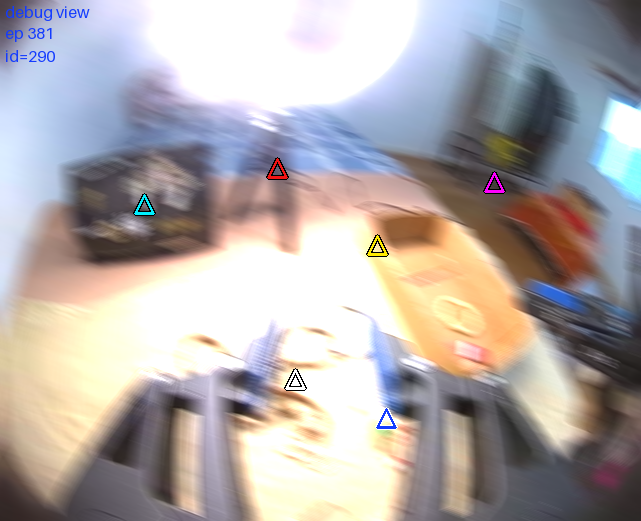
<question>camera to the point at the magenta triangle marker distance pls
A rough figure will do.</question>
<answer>198 centimetres</answer>
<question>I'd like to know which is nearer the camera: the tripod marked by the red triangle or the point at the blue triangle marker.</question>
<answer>the point at the blue triangle marker</answer>
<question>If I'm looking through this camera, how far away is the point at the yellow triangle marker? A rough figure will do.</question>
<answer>32 centimetres</answer>
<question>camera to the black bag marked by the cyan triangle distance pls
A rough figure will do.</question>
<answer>26 centimetres</answer>
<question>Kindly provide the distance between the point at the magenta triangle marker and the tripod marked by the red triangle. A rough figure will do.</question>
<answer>252 centimetres</answer>
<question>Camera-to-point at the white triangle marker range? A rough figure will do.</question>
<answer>23 centimetres</answer>
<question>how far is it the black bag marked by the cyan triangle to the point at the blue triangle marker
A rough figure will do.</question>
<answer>39 centimetres</answer>
